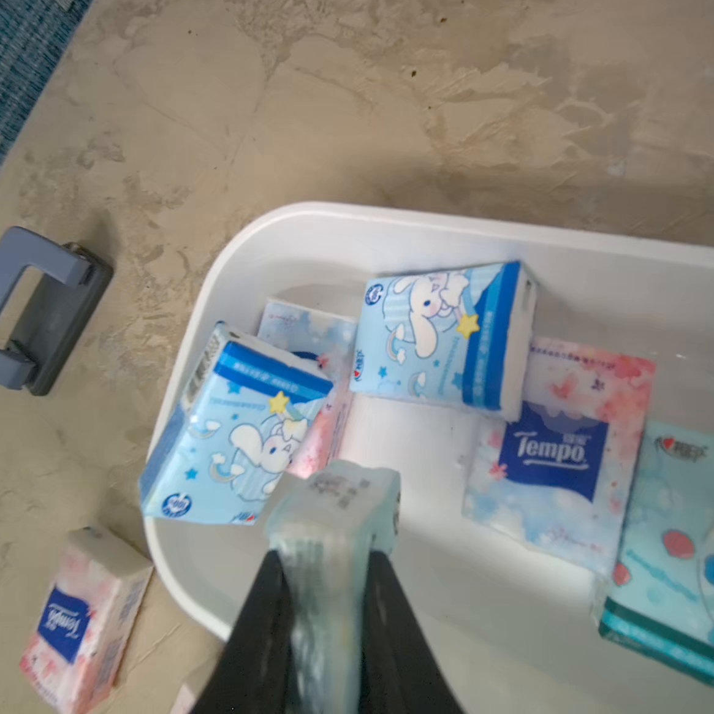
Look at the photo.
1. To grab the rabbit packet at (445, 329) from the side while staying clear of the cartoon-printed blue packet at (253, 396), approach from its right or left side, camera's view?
right
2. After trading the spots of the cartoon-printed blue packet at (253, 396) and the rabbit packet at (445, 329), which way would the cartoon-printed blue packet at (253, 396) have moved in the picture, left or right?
right
